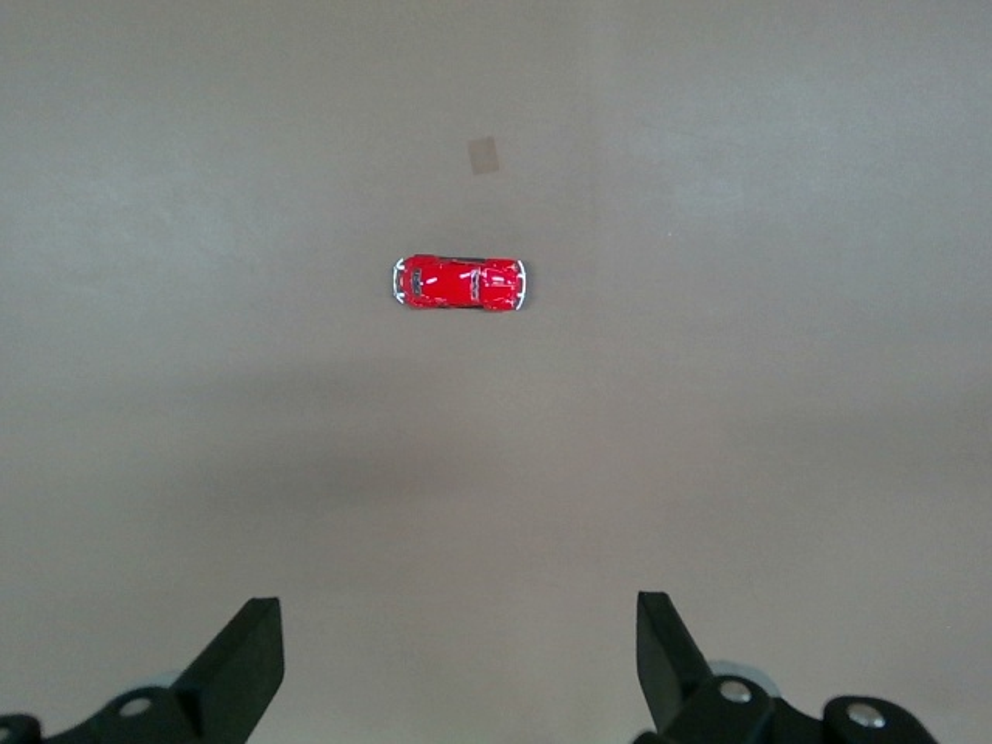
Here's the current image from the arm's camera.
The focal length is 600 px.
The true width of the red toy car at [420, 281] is 4 cm.
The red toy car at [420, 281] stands 3 cm high.
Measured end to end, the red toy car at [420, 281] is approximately 12 cm.
